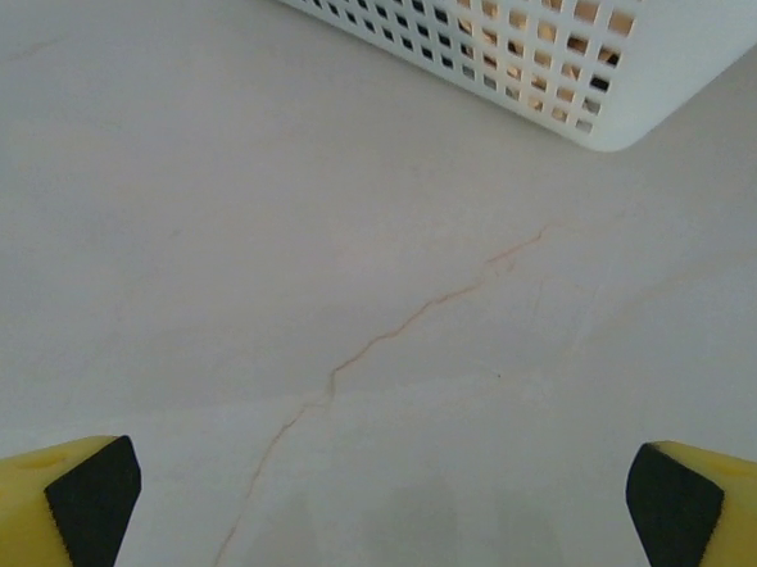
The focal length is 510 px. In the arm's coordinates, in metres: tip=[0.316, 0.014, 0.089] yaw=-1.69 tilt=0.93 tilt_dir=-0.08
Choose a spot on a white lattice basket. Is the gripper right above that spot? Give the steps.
White lattice basket: pixel (634, 105)
Where the gripper would land: (392, 494)
Gap right in the picture ≈ 0.084 m
Gap up in the picture ≈ 0.118 m
Picture right, in the arm's axes = (cos(yaw), sin(yaw)) = (cos(-1.69), sin(-1.69)) = (-0.119, -0.993)
Picture up, in the arm's axes = (-sin(yaw), cos(yaw)) = (0.993, -0.119)
Move = gap right · picture right + gap up · picture up = 0.084 · (-0.119, -0.993) + 0.118 · (0.993, -0.119) = (0.107, -0.097) m
New position = tip + move = (0.316, 0.014) + (0.107, -0.097) = (0.423, -0.083) m
Distance to move = √(0.107² + (-0.097)²) = 0.144 m
Lined up (within 0.02 m)? 0.144 ≥ 0.02, so no
